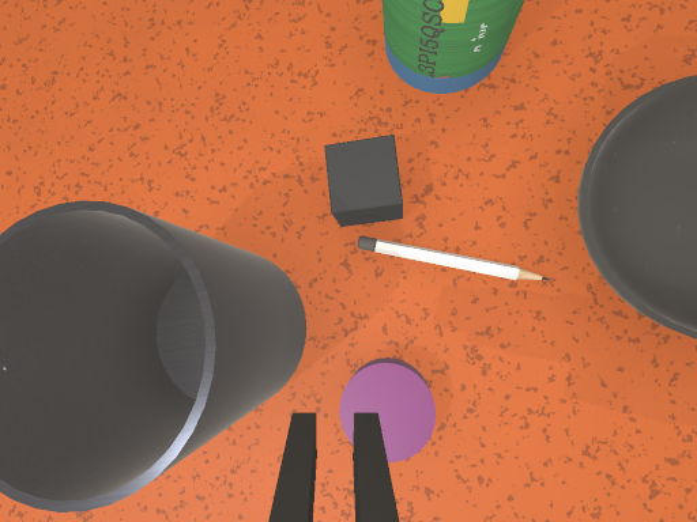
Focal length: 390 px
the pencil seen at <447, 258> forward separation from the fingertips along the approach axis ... 10.1 cm.
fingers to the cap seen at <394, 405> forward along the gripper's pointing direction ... 6.0 cm.
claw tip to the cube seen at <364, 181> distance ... 11.5 cm.
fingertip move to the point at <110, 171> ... Left 14.1 cm, up 5.5 cm and forward 16.2 cm.
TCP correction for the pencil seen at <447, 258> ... Right 5.8 cm and up 1.7 cm.
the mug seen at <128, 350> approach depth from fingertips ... 8.3 cm.
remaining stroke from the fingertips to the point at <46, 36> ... 21.5 cm.
